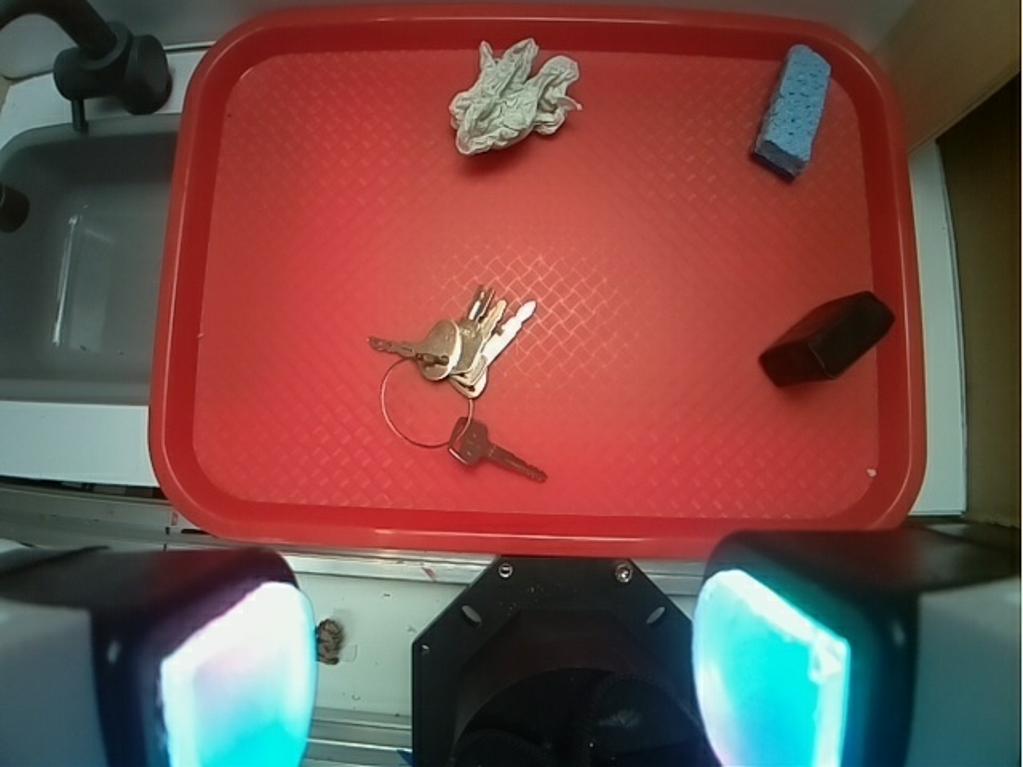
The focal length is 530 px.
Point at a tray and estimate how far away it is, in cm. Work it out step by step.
Location: (242, 242)
Endpoints: (163, 270), (917, 290)
Size in pixels = √((917 - 163)² + (290 - 270)²) = 754 px
Actual size ≈ 42.1 cm
Distance from the camera = focal length · actual size / size in pixels = 530 · 42.1 / 754 = 29.6 cm
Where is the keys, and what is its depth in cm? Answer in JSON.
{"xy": [454, 360], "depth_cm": 28.4}
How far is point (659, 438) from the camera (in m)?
0.282
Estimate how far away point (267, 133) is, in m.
0.303
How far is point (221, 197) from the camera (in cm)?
30.0
